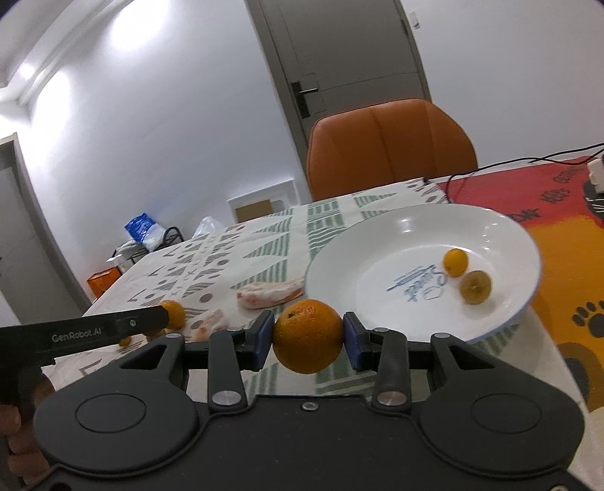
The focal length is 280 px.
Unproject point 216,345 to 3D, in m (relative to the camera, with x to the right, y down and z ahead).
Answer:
(-0.030, 0.031, 0.082)

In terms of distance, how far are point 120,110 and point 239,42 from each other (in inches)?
39.62

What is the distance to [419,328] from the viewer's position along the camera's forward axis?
0.656 feet

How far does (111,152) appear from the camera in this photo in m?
1.67

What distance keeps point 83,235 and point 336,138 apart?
100.68 inches

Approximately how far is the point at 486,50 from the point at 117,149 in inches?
91.67

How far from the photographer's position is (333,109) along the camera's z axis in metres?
1.53

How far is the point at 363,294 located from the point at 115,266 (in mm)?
2492

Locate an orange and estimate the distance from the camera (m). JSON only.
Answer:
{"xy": [307, 336], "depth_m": 0.115}

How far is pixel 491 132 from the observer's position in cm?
93.6

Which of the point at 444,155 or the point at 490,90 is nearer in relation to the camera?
the point at 444,155

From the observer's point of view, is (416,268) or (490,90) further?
(490,90)

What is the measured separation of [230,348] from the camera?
3.21 inches

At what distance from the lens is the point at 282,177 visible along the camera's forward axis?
68.71 inches

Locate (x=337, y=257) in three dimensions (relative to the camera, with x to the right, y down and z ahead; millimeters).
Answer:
(27, 8, 287)

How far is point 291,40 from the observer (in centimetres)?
134.0

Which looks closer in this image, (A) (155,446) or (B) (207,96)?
(A) (155,446)

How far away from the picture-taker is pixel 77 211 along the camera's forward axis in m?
1.90
